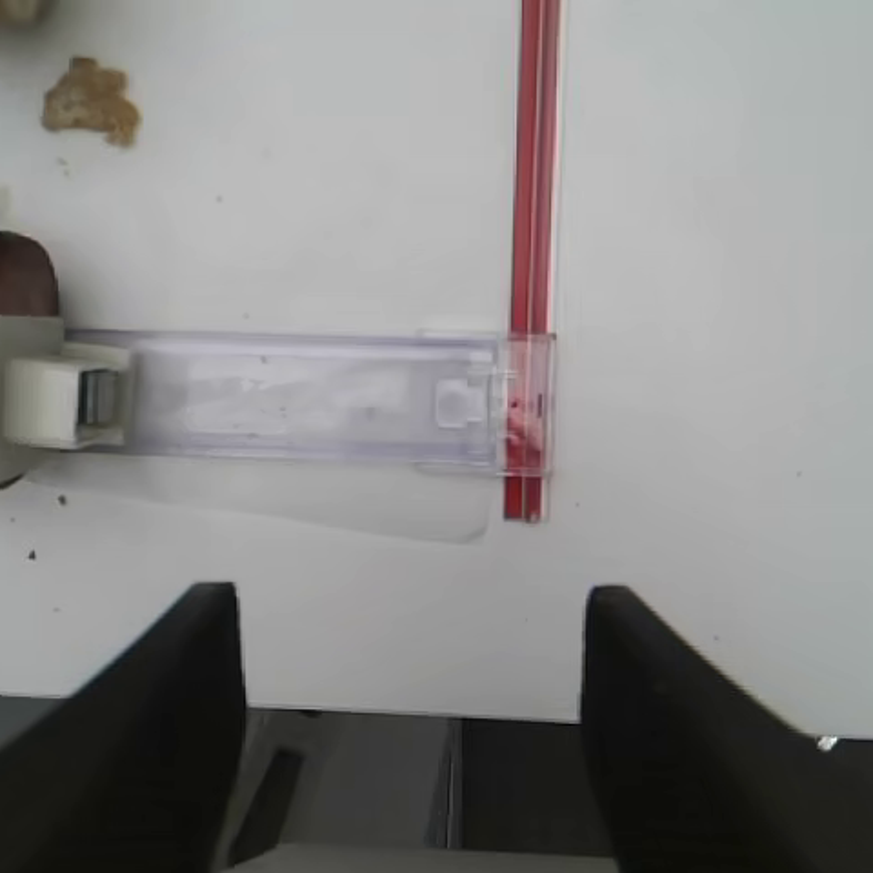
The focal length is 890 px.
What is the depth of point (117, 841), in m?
0.07
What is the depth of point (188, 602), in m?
0.11
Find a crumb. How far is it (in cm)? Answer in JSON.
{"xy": [88, 99], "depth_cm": 23.8}
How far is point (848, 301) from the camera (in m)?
0.23
